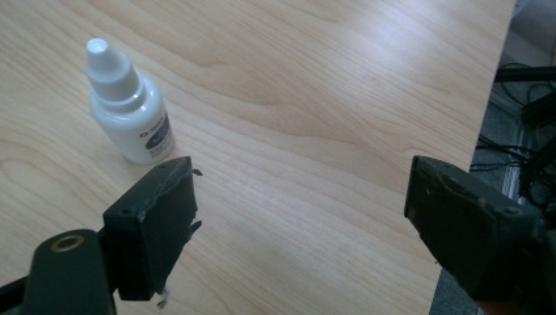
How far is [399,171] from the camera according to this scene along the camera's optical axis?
20.0cm

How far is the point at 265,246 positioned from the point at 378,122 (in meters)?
0.122

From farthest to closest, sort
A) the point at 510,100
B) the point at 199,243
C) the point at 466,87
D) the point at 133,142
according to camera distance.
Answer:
the point at 510,100 → the point at 466,87 → the point at 199,243 → the point at 133,142

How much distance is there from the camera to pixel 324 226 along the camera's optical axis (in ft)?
0.574

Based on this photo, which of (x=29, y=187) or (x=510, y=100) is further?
(x=510, y=100)

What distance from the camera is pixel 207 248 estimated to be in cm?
15.7

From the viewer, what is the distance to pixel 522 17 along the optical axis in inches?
50.47

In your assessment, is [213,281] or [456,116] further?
[456,116]

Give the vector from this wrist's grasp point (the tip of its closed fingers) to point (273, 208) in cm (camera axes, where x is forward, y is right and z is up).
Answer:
(6.0, -1.1, -2.4)

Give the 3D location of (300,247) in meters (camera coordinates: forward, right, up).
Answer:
(0.167, 0.014, -0.053)

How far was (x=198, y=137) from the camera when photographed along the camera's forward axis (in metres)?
0.179

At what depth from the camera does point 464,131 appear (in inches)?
8.93

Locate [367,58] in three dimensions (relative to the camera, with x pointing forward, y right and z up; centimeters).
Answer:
(23.2, 7.4, 8.1)

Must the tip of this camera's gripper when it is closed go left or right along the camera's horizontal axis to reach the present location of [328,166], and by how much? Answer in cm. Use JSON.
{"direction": "right", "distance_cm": 2.5}

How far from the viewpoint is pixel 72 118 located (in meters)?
0.166

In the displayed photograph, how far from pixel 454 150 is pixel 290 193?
137 millimetres

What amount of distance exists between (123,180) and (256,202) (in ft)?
0.250

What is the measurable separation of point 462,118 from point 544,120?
121.6cm

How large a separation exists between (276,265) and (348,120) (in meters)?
0.112

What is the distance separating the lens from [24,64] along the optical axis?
0.171 metres

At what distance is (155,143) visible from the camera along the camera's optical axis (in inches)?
5.72

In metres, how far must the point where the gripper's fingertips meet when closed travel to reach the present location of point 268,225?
0.066

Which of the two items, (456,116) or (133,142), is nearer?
(133,142)

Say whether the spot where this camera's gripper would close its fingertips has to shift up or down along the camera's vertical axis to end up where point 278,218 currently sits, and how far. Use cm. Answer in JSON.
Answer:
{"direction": "down", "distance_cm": 3.0}

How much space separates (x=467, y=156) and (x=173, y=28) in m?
0.240

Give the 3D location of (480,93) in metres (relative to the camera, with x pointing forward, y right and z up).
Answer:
(0.246, 0.177, 0.055)

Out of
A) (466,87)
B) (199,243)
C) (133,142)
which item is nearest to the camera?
(133,142)
